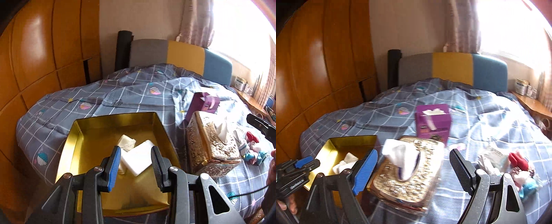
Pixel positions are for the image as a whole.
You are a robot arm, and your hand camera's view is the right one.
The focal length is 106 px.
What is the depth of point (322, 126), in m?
0.593
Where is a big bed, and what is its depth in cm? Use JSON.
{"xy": [491, 120], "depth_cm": 43.2}
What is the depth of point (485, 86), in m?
0.753
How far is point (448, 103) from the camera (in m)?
0.607
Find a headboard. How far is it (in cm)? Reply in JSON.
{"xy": [452, 69], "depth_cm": 83.7}
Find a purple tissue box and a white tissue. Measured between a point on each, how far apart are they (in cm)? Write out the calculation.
Purple tissue box: pixel (433, 120), depth ≈ 28.0 cm
White tissue: pixel (402, 158), depth ≈ 17.3 cm
Difference in the image plane ≈ 9.7 cm
Depth difference = 28.0 − 17.3 = 10.7 cm
Total distance = √(difference in the image plane² + depth difference²) = √(9.7² + 10.7²) = 14.4 cm
